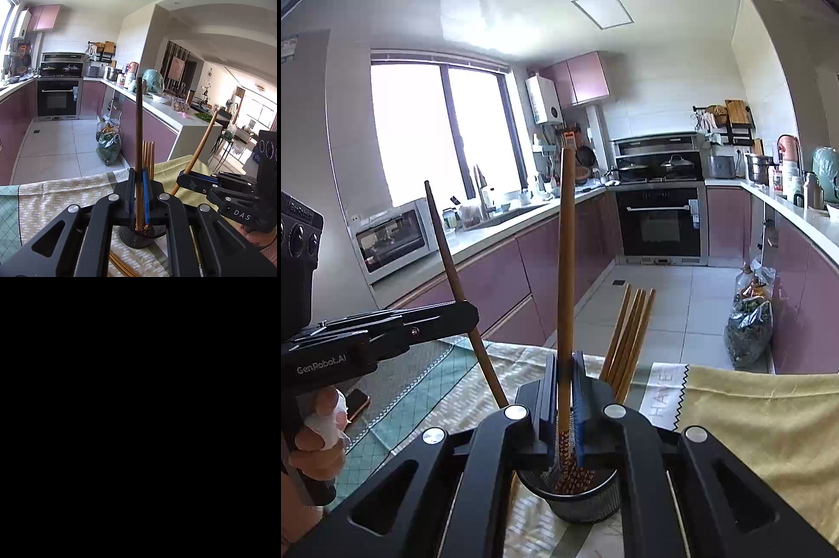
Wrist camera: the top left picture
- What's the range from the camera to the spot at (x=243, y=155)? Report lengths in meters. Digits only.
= 3.341
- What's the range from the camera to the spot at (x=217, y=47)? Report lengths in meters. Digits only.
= 2.239
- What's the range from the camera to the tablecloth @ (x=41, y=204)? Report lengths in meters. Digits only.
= 0.224
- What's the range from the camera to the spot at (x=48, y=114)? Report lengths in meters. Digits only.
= 1.935
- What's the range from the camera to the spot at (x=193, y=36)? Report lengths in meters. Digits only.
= 2.031
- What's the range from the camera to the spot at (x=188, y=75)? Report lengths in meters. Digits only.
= 3.852
